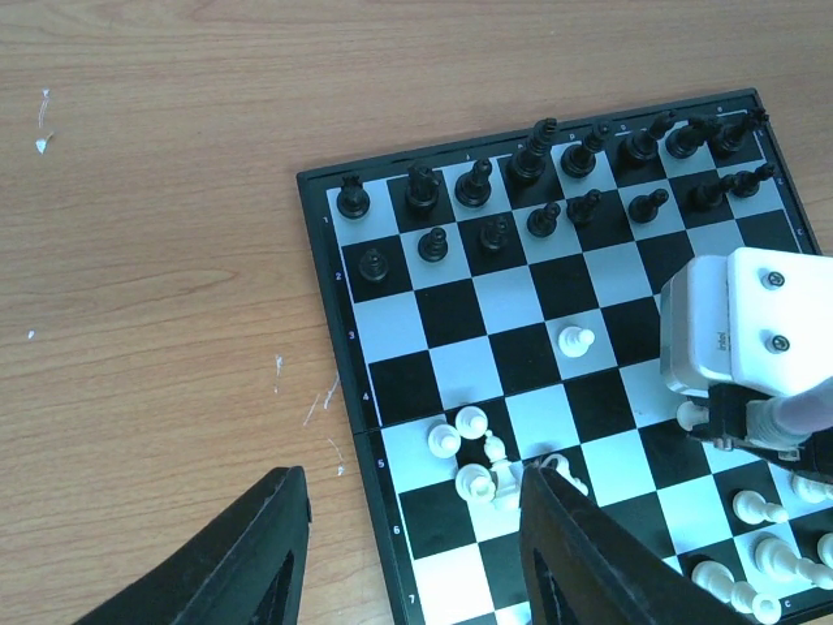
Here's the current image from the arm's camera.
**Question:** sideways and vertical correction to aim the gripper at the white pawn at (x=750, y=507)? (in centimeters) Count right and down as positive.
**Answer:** +16.6, +12.0

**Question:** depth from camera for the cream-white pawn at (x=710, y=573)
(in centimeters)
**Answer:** 24.1

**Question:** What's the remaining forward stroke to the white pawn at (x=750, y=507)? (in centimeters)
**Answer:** 11.5

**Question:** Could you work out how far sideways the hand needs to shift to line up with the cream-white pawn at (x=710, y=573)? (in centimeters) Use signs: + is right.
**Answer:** +14.1

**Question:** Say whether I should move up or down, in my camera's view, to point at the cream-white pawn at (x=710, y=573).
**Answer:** down

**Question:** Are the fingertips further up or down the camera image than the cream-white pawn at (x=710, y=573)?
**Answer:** up

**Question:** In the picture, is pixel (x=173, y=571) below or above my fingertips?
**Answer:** below

